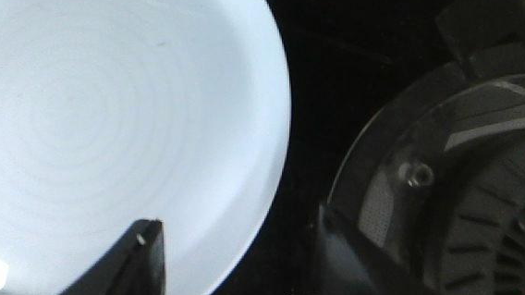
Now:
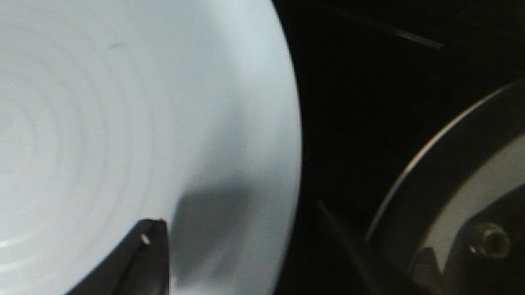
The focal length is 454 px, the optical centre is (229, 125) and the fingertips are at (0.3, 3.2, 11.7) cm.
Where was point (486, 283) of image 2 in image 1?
[418, 206]
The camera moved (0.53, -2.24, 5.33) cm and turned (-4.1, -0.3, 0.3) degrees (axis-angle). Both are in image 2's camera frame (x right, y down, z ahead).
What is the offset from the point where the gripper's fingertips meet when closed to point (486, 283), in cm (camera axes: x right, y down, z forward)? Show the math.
Match in image 1: (418, 206)
Lens distortion: small
Corrected for the turn = (418, 206) rotated by (4.1, 0.3, -0.3) degrees = (419, 172)
Shift in y = 172 - 283 = -111 px
Pixels from centre = 172 - 125 = 47 px
Depth = (focal length × move down - pixels from centre × move ahead) / shift = (454 × (-2.24) - 47 × 5.33) / (-111) = (-1016.96 - 250.51) / (-111) = -1267.47 / (-111) = 11.4 cm
Right of the camera = (x - centre x) × depth / focal length = (486 - 229) × 11.4 / 454 = 6.5 cm
Down from the camera = (y - centre y) × depth / focal length = (283 - 125) × 11.4 / 454 = 4.0 cm
Offset = (right, down, depth) - fingertips = (6.5, 4.0, 11.4) - (0.3, 3.2, 11.7) = (6.2, 0.8, -0.3) cm
Between the fingers? no
